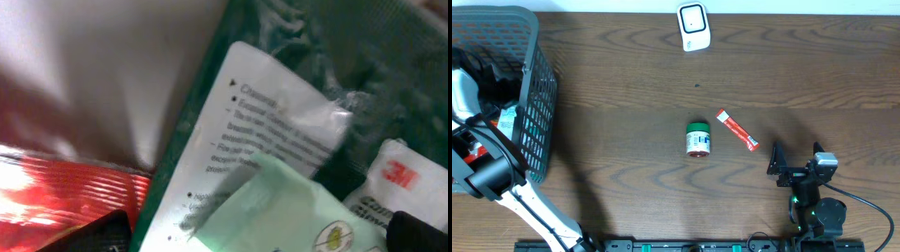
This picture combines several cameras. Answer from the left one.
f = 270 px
I'm the arm. In my wrist camera, how far is the green packet at (321,90) above or below where I'm pointing (millimetres)? Roughly is fine. Number only. Count up as positive.
46
Estimate how far the green packet at (321,90) sits to the left or right of the gripper tips. Report lengths in millimetres. Roughly is fine. Number only. Use signs: + is right.
22
Range to the green packet at (321,90) (millimetres)? Roughly is fine. Number only.
86
